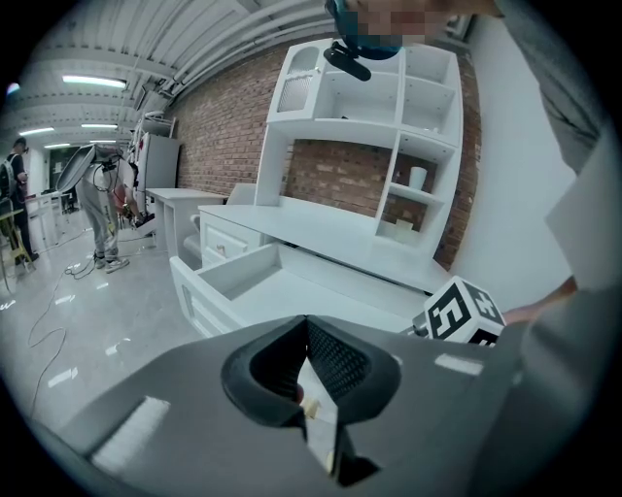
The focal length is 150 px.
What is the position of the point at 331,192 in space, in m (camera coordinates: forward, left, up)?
(0.952, -0.149, 0.371)

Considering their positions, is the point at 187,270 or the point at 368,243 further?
the point at 368,243

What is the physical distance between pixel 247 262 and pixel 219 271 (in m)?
0.083

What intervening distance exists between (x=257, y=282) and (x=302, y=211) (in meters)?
0.687

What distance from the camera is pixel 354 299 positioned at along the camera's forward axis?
1.302 ft

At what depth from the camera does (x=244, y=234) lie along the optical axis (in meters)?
0.457

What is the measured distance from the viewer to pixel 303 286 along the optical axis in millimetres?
411

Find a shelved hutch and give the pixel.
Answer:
[389,116]

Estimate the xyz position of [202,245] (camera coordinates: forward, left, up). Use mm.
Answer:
(593, 498, 10)

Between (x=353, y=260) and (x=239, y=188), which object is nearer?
(x=353, y=260)

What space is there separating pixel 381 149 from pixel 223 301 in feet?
3.465

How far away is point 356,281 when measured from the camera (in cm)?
38.4

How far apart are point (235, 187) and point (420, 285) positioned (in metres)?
1.467

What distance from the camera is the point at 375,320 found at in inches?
12.99

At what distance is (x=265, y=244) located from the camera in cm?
44.3

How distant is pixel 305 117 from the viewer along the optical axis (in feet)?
1.919

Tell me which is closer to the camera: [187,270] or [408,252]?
[187,270]

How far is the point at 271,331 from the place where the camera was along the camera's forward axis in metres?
0.078
